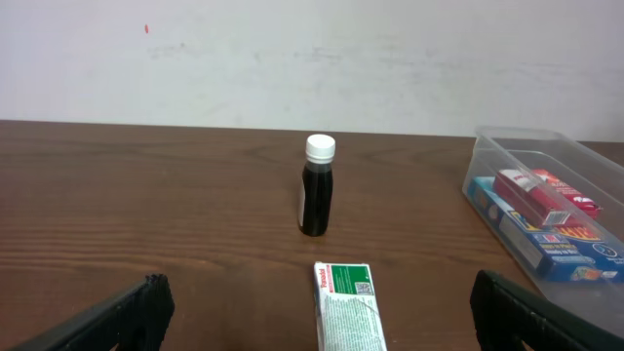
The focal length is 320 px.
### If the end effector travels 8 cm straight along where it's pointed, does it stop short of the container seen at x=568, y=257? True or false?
true

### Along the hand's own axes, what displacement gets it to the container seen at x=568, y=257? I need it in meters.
right by 0.251 m, down by 0.136 m and forward by 0.171 m

